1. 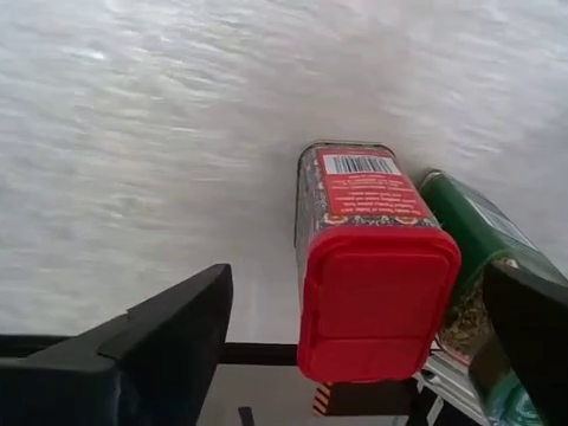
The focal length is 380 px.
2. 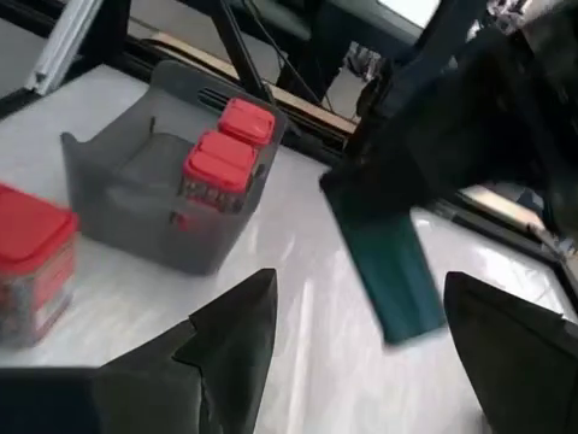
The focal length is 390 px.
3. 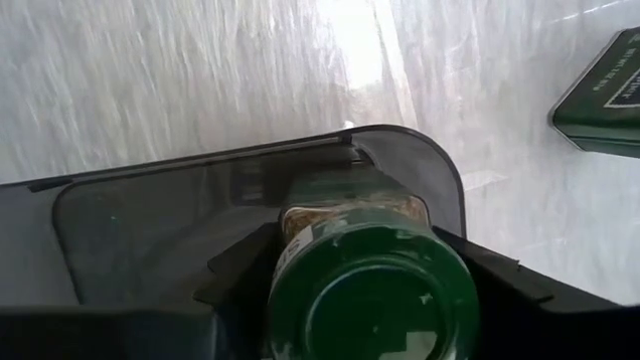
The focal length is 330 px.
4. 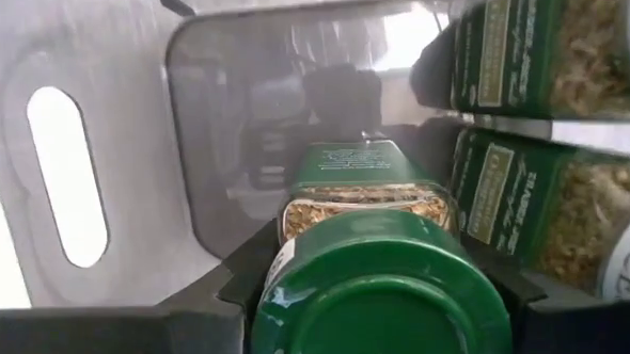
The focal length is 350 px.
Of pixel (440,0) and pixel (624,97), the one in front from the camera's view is pixel (624,97).
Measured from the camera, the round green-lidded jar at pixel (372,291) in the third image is six centimetres away.
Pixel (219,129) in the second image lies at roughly thirty-seven centimetres from the camera.
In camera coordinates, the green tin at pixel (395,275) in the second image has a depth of sixteen centimetres.
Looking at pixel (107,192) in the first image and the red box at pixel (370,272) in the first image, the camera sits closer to the red box at pixel (370,272) in the first image.
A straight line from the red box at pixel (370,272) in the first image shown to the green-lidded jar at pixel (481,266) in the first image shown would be four centimetres long.
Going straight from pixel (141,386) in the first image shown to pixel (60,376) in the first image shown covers two centimetres.
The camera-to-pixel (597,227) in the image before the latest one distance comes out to eighteen centimetres.
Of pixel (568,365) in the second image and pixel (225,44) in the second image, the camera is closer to pixel (568,365) in the second image.
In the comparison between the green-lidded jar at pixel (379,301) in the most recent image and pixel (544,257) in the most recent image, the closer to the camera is the green-lidded jar at pixel (379,301) in the most recent image.
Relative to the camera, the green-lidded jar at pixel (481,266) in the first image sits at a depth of eleven centimetres.
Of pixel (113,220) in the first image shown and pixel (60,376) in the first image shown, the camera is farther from pixel (113,220) in the first image shown.
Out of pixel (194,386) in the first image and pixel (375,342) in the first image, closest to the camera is pixel (194,386) in the first image.
